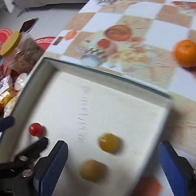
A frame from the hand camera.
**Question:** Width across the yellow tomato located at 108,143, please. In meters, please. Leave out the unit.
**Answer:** 0.022

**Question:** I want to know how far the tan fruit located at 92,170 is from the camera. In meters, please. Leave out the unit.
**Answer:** 0.148

